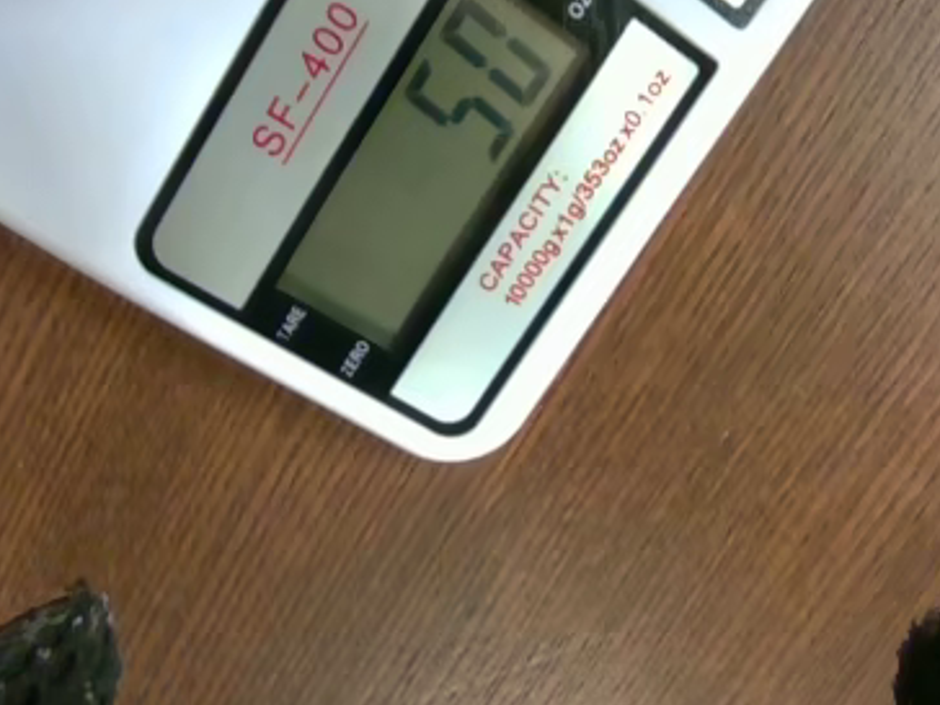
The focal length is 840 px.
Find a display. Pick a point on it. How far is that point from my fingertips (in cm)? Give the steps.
Where the fingertips would meet: at (516, 653), depth ≈ 9.5 cm
Display: at (479, 91), depth ≈ 11.7 cm
Ahead = object depth - fingertip depth = 11.7 - 9.5 = 2.2 cm
Right of the fingertips ≈ -0.5 cm
Down from the fingertips ≈ -7.0 cm
Straight-line distance = sqrt(ahead^2 + right^2 + down^2) = sqrt(2.2^2 + (-0.5)^2 + (-7.0)^2) = 7.4 cm
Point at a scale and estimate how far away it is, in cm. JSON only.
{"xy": [342, 109], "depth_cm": 11.5}
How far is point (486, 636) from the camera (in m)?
0.156
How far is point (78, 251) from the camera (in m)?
0.115
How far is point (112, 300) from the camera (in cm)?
14.0
